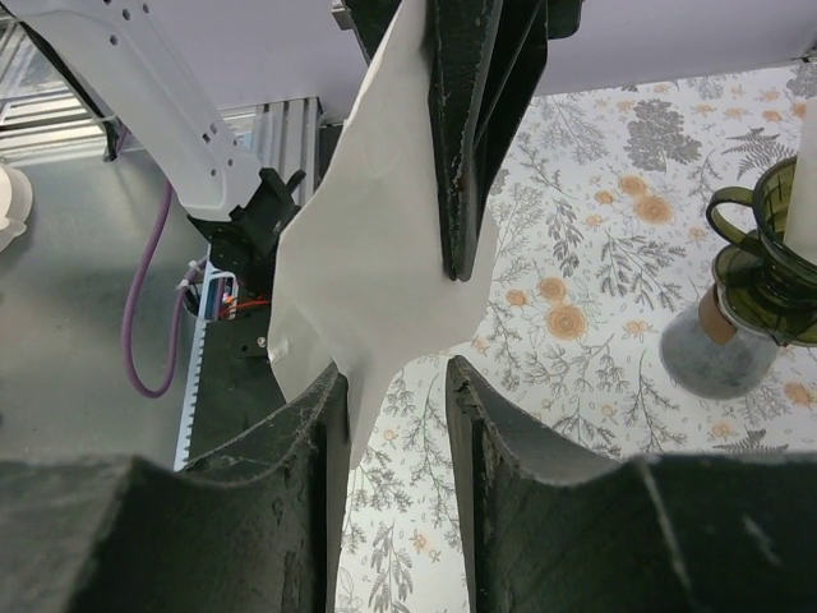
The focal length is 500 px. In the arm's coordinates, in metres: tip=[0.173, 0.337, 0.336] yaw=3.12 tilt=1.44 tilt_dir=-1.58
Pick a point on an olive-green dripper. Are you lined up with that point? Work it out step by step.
Olive-green dripper: pixel (767, 284)
Going straight down, the gripper lands at: (399, 367)
Gap right in the picture ≈ 0.246 m
Gap up in the picture ≈ 0.132 m
Picture right, in the arm's axes = (cos(yaw), sin(yaw)) = (cos(3.12), sin(3.12)) = (-1.000, 0.022)
Picture up, in the arm's axes = (-sin(yaw), cos(yaw)) = (-0.022, -1.000)
Move = gap right × picture right + gap up × picture up = 0.246 × (-1.000, 0.022) + 0.132 × (-0.022, -1.000) = (-0.249, -0.127) m
New position = tip + move = (0.173, 0.337) + (-0.249, -0.127) = (-0.076, 0.210) m
Length of the move = √((-0.249)² + (-0.127)²) = 0.280 m
Lined up (within 0.02 m)? 0.280 ≥ 0.02, so no
